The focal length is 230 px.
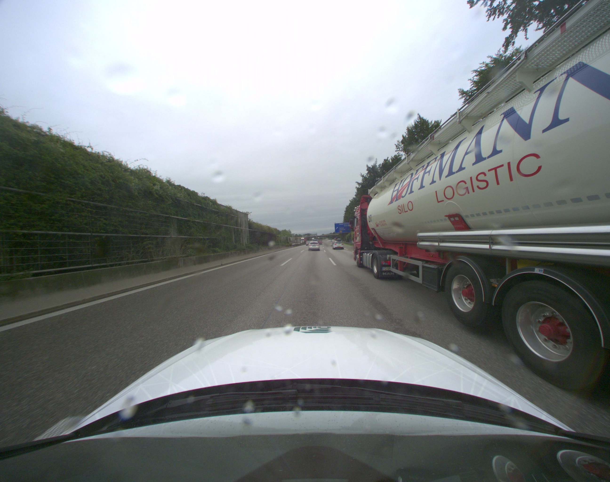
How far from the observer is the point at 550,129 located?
229 centimetres

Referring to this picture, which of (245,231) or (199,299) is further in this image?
(245,231)

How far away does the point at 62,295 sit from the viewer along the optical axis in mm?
5727

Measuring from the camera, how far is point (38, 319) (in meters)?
4.65

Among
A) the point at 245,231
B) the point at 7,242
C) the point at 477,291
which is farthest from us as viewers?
the point at 245,231

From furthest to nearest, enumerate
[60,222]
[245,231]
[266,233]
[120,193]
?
[266,233] → [245,231] → [120,193] → [60,222]

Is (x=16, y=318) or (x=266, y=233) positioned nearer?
(x=16, y=318)

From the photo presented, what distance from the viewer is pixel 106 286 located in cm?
699

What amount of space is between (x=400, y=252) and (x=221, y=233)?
13.6 m

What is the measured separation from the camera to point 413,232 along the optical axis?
246 inches

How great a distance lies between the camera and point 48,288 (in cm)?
550

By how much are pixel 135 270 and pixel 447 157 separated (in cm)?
1003

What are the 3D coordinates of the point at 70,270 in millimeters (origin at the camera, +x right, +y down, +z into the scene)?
(-6973, 890, 6669)

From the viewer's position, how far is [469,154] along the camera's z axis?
3.53m

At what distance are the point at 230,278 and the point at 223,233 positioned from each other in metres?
9.23

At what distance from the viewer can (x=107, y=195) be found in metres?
7.77

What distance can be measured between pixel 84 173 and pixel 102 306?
13.8 feet

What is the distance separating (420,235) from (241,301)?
4.98 metres

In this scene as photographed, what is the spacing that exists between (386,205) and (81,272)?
9.19m

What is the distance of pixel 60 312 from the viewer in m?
5.08

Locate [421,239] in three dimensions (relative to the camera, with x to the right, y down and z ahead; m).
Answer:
(3.06, -0.01, 6.21)

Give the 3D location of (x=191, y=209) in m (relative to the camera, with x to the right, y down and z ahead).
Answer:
(-6.97, -1.77, 13.48)

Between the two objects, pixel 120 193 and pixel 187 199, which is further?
pixel 187 199
